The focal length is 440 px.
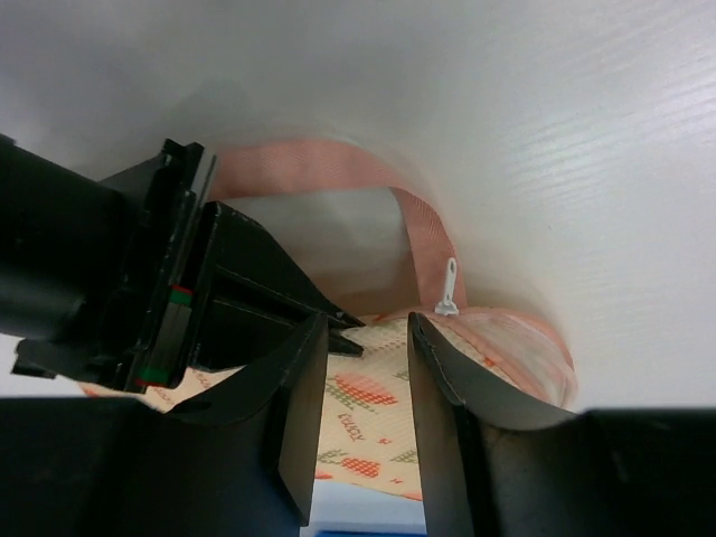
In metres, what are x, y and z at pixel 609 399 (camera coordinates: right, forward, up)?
(0.143, 0.252, -0.075)

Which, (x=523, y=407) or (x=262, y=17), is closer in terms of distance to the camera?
(x=523, y=407)

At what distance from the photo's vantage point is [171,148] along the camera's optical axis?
0.448 ft

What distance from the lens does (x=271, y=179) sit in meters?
0.192

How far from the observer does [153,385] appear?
126 millimetres

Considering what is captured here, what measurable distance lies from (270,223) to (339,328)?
6.6cm

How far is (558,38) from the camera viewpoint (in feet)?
0.442

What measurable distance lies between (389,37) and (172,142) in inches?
3.14

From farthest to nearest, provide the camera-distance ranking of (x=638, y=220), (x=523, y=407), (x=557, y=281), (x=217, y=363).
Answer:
(x=557, y=281), (x=638, y=220), (x=217, y=363), (x=523, y=407)

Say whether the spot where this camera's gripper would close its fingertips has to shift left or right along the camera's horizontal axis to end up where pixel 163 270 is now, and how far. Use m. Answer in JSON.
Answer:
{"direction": "left", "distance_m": 0.060}

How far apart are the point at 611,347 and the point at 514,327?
0.207 feet

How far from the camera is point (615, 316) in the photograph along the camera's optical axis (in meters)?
0.208

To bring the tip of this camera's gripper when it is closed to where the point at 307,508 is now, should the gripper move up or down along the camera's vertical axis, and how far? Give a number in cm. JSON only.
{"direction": "down", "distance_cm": 3.3}

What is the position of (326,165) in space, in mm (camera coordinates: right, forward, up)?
(-17, 184, 45)

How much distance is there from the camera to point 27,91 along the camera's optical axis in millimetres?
185

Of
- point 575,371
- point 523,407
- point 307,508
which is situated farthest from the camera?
point 575,371

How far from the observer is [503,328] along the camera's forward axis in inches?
7.92

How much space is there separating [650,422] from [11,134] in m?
0.267

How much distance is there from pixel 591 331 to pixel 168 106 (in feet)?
0.734

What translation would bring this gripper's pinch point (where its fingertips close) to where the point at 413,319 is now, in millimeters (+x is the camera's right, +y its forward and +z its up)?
(14, -16, 5)

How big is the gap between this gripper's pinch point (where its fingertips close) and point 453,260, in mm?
66

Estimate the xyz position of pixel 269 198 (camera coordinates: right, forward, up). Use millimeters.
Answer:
(-46, 205, 35)

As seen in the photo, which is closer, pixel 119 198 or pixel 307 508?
pixel 307 508

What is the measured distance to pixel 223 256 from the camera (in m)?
0.139

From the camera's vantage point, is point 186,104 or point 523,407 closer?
point 523,407

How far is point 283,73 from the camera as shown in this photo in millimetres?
160
